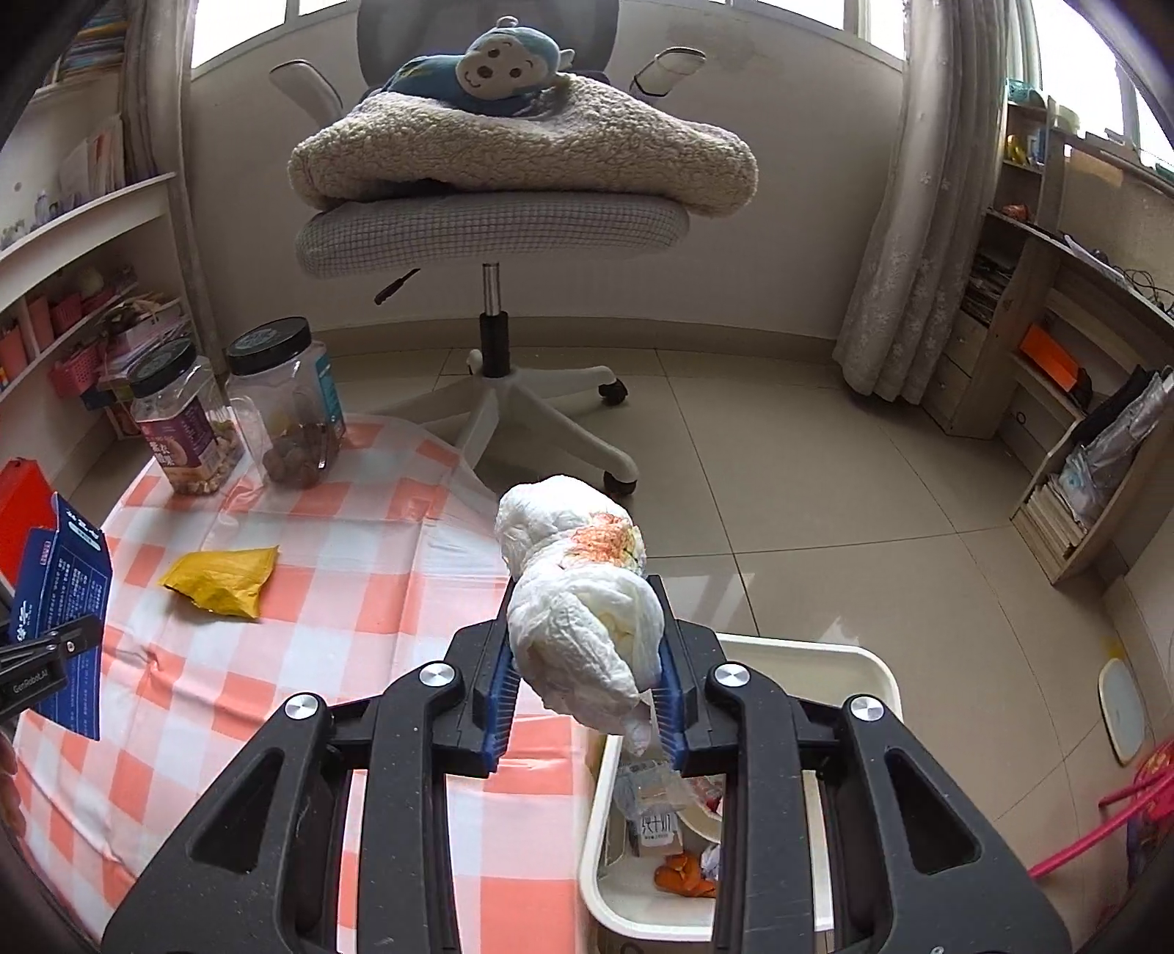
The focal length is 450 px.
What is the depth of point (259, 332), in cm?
36.3
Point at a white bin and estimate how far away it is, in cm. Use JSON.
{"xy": [844, 661], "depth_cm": 30.5}
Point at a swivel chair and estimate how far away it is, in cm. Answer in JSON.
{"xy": [500, 213], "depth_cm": 39.7}
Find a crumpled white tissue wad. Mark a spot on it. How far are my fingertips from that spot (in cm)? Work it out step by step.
Where the fingertips would meet: pixel (591, 604), depth ≈ 12.9 cm
Crumpled white tissue wad: pixel (580, 588), depth ≈ 9.2 cm
Forward = object depth - fingertip depth = 9.2 - 12.9 = -3.7 cm
Right of the fingertips ≈ -0.2 cm
Down from the fingertips ≈ -1.4 cm
Straight-line distance = sqrt(forward^2 + right^2 + down^2) = sqrt((-3.7)^2 + (-0.2)^2 + (-1.4)^2) = 4.0 cm
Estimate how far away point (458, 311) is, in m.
1.23
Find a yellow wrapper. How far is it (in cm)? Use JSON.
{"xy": [221, 580], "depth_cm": 30.0}
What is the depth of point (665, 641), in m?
0.09
